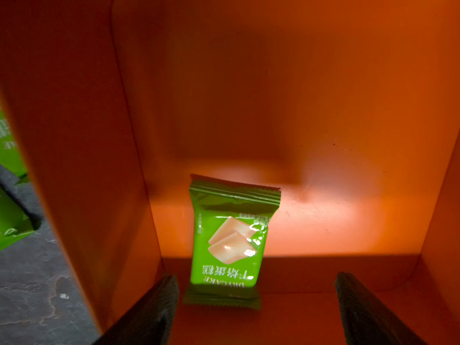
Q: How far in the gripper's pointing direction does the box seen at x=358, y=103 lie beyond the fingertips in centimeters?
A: 4.8
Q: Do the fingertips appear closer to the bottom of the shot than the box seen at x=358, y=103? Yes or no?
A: Yes.
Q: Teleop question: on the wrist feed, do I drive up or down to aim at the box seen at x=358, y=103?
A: up
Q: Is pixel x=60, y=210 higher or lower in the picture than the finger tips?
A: Higher.
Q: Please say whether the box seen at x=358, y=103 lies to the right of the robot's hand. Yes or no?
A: Yes.
